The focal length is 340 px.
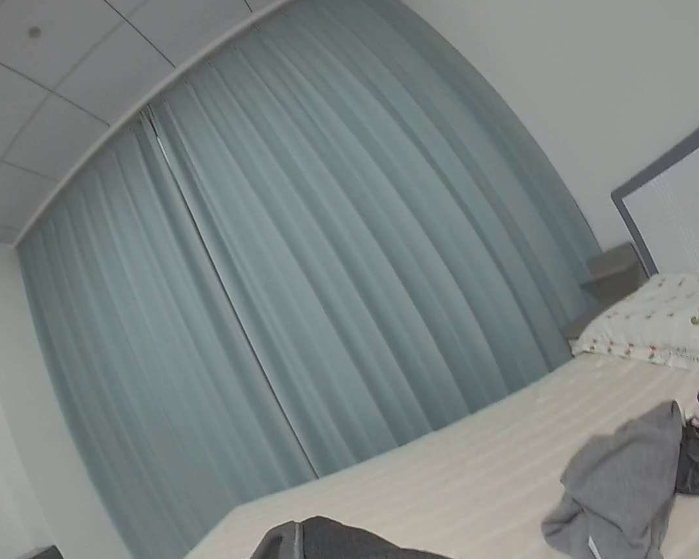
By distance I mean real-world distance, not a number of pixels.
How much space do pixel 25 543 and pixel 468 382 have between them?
9.367 feet

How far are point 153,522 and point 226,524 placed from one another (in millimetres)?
1101

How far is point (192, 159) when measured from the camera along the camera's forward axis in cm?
182.8

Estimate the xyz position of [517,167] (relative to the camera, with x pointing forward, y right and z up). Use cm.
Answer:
(155.4, 79.4, 54.7)

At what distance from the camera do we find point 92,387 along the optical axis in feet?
5.664

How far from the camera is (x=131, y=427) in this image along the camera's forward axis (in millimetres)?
1637

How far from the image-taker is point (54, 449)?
151.4 centimetres

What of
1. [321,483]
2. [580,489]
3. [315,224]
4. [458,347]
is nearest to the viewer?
[580,489]

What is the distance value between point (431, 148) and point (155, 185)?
155.3 cm

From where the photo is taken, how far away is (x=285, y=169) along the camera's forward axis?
5.632 feet

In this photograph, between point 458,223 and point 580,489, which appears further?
point 458,223

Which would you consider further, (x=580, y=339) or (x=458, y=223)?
(x=458, y=223)

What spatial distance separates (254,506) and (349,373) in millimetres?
718

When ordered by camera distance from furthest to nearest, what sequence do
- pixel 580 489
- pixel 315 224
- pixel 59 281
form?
1. pixel 59 281
2. pixel 315 224
3. pixel 580 489

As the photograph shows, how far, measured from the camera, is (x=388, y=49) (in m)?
1.752

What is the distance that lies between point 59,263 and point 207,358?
1.499 m

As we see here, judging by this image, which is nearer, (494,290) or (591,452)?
(591,452)

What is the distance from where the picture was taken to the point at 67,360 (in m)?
1.796

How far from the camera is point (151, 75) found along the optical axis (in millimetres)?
1854

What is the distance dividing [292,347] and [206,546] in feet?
3.095

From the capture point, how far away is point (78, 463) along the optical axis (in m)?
1.615

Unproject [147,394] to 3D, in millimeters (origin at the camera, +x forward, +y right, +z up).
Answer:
(1649, -1167, -629)

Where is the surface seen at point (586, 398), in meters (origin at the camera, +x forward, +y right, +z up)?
(0.744, 0.614, -0.268)
